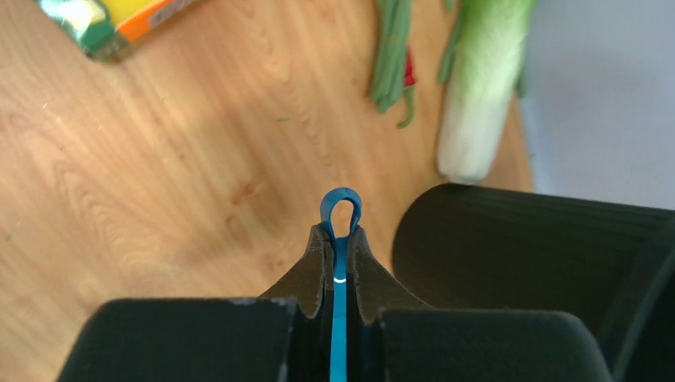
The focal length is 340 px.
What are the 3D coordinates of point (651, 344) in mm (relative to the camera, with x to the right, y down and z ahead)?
(326, 159, 361)

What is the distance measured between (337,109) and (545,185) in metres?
0.43

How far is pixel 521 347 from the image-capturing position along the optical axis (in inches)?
1.22

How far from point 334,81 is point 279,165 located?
110 mm

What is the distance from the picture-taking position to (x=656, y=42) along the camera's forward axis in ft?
1.25

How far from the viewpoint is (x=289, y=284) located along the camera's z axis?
85 mm

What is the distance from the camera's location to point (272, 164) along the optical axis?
0.36 meters

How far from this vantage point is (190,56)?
306mm

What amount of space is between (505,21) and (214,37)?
311 mm

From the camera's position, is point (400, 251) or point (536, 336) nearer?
point (536, 336)

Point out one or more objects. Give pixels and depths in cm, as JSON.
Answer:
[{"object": "carton", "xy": [119, 21], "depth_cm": 22.4}]

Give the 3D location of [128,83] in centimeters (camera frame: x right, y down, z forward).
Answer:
(-18.2, -9.4, 28.7)

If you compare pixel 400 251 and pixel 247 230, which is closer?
pixel 247 230

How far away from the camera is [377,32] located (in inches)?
15.33

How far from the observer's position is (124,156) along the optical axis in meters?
0.30

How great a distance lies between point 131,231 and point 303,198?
0.553ft

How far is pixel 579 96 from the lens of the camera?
1.573 ft

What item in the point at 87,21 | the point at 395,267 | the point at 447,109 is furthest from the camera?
the point at 395,267
